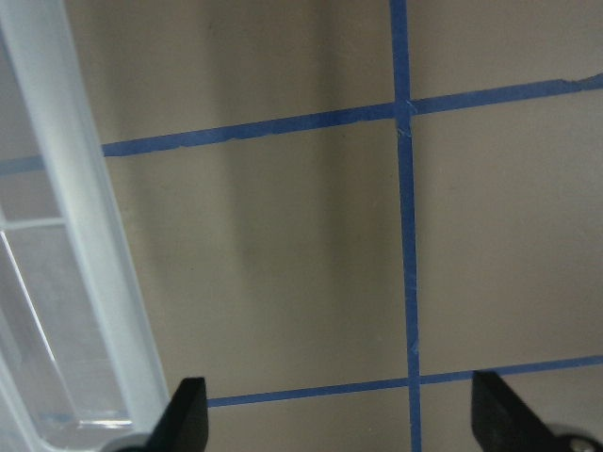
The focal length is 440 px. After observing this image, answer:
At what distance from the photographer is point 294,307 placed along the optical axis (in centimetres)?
35.7

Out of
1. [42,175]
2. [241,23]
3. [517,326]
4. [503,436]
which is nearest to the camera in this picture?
[503,436]

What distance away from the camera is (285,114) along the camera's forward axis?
0.292 m

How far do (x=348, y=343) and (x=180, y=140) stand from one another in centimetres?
21.3

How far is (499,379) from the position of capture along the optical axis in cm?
13.6

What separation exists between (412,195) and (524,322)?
0.155 m

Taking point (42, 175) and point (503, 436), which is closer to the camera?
point (503, 436)

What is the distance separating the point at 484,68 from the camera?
0.280m

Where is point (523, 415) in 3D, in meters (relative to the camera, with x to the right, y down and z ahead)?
(0.058, 0.050, 0.115)

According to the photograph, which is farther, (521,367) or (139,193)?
(521,367)

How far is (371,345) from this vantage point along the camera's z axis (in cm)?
37.4

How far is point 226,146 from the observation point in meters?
0.300

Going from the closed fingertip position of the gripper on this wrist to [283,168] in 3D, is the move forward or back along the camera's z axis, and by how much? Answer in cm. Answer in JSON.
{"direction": "forward", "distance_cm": 14.7}

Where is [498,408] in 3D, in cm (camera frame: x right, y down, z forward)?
(5.5, 5.1, 12.3)

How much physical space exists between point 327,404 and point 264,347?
8.7 cm

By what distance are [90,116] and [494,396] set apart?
0.284 meters

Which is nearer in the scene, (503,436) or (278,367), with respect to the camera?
(503,436)

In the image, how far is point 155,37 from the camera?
0.889 feet

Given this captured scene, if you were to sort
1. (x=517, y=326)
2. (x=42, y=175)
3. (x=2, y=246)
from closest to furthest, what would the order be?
(x=42, y=175), (x=2, y=246), (x=517, y=326)

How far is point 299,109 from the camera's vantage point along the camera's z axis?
290 millimetres

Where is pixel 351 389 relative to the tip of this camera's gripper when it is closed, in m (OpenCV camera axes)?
(0.032, 0.090, 0.235)

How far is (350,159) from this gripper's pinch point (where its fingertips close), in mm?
179

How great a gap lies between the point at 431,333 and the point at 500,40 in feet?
0.750

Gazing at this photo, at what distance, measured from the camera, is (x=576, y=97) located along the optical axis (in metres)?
0.288

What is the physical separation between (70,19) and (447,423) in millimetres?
444

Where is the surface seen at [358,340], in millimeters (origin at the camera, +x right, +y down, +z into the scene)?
(47, 97, 372)

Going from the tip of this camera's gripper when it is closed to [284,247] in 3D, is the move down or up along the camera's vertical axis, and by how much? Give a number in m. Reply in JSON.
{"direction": "up", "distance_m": 0.042}
